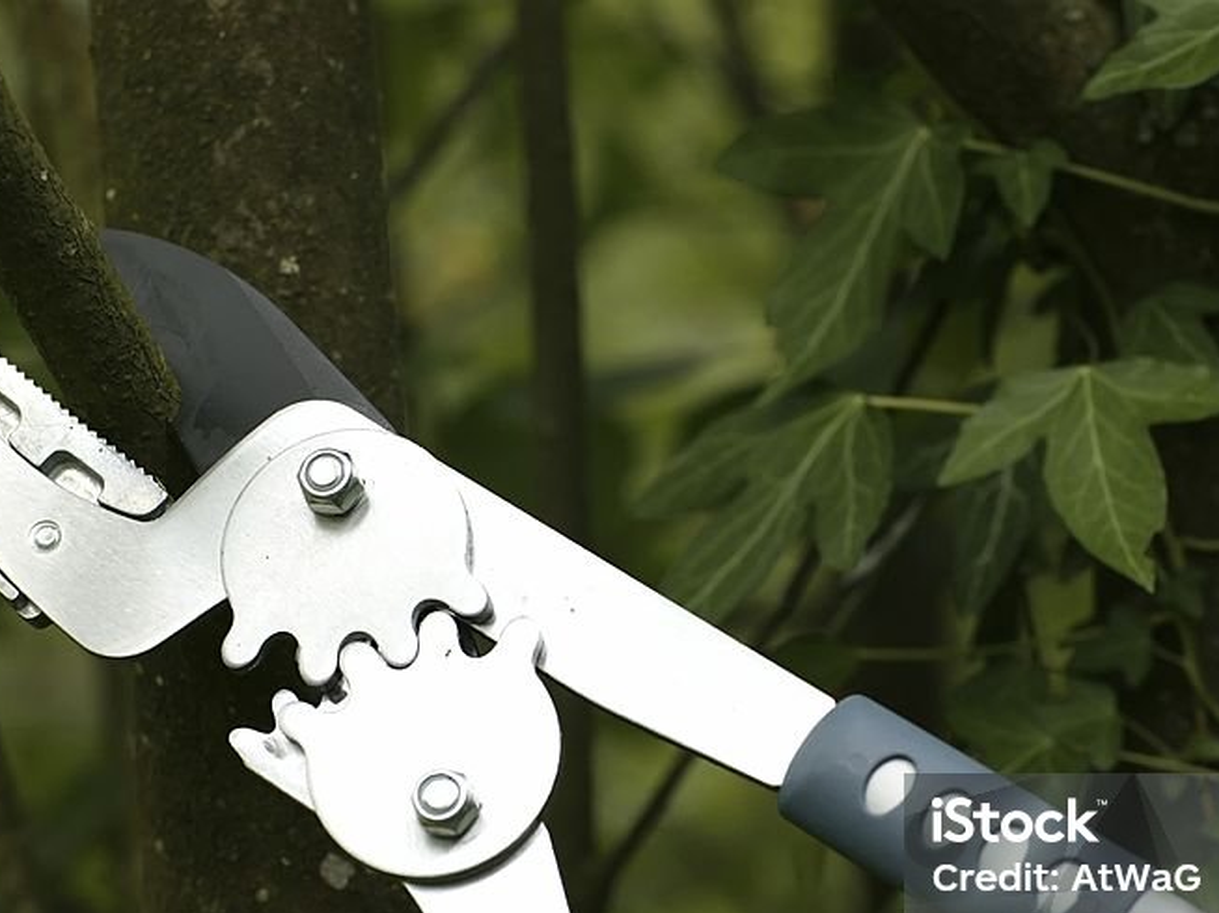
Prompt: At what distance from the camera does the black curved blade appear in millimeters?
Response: 800

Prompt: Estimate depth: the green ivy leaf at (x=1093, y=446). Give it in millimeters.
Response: 873

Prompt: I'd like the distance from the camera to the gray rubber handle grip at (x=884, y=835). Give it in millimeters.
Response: 765

